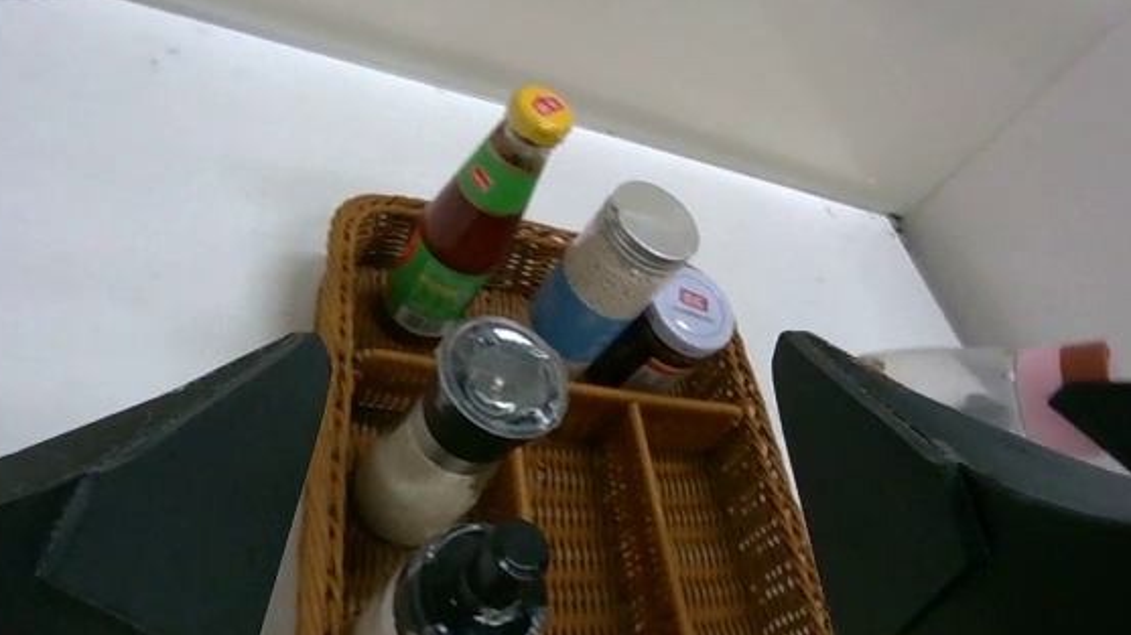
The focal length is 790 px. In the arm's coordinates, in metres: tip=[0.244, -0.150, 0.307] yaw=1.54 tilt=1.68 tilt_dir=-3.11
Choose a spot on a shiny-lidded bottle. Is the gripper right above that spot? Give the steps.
Shiny-lidded bottle: at (457, 617)
Going straight down, the gripper lands: below the picture
Gap right in the picture ~ 0.049 m
Gap up in the picture ~ 0.024 m
Picture right, in the arm's axes = (cos(yaw), sin(yaw)) = (cos(1.54), sin(1.54)) = (0.031, 1.000)
Picture up, in the arm's axes = (-sin(yaw), cos(yaw)) = (-1.000, 0.031)
Move = gap right * picture right + gap up * picture up = 0.049 * (0.031, 1.000) + 0.024 * (-1.000, 0.031) = (-0.022, 0.050) m
Goal = tip + move = (0.244, -0.150) + (-0.022, 0.050) = (0.222, -0.100) m
Distance to move = sqrt((-0.022)**2 + 0.050**2) = 0.055 m
Lined up (within 0.02 m)? 0.055 >= 0.02, so no
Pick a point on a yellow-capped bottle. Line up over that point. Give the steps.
Yellow-capped bottle: at (457, 246)
Going straight down, the gripper lands: below the picture
Gap right in the picture ~ 0.030 m
Gap up in the picture ~ 0.225 m
Picture right, in the arm's axes = (cos(yaw), sin(yaw)) = (cos(1.54), sin(1.54)) = (0.031, 1.000)
Picture up, in the arm's axes = (-sin(yaw), cos(yaw)) = (-1.000, 0.031)
Move = gap right * picture right + gap up * picture up = 0.030 * (0.031, 1.000) + 0.225 * (-1.000, 0.031) = (-0.224, 0.037) m
Goal = tip + move = (0.244, -0.150) + (-0.224, 0.037) = (0.020, -0.113) m
Distance to move = sqrt((-0.224)**2 + 0.037**2) = 0.227 m
Lined up before the move (within 0.02 m)? 0.227 >= 0.02, so no
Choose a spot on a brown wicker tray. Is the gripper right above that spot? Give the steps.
Brown wicker tray: at (656, 530)
Going straight down, the gripper lands: below the picture
Gap right in the picture ~ 0.180 m
Gap up in the picture ~ 0.118 m
Picture right, in the arm's axes = (cos(yaw), sin(yaw)) = (cos(1.54), sin(1.54)) = (0.031, 1.000)
Picture up, in the arm's axes = (-sin(yaw), cos(yaw)) = (-1.000, 0.031)
Move = gap right * picture right + gap up * picture up = 0.180 * (0.031, 1.000) + 0.118 * (-1.000, 0.031) = (-0.112, 0.184) m
Goal = tip + move = (0.244, -0.150) + (-0.112, 0.184) = (0.132, 0.034) m
Distance to move = sqrt((-0.112)**2 + 0.184**2) = 0.215 m
Lined up (within 0.02 m)? 0.215 >= 0.02, so no
